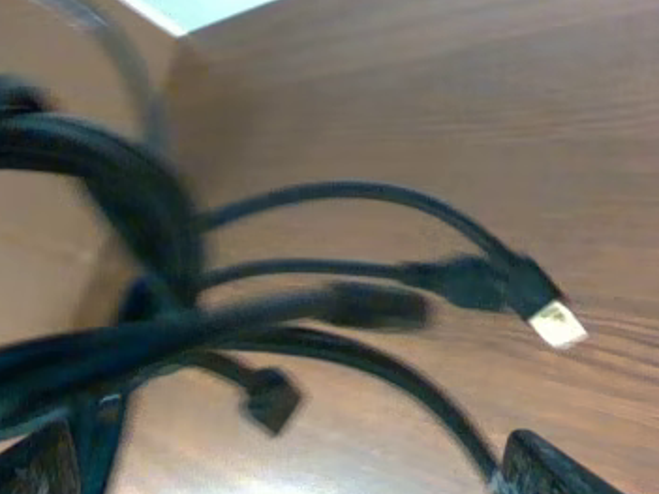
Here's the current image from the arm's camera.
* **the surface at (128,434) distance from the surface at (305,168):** 39.5cm
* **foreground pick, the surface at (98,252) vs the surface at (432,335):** The surface at (432,335)
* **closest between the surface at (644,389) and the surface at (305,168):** The surface at (644,389)
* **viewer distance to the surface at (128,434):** 74.4cm
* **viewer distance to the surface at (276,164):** 72.7cm
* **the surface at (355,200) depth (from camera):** 61.1cm
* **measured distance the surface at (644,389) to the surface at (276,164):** 46.8cm
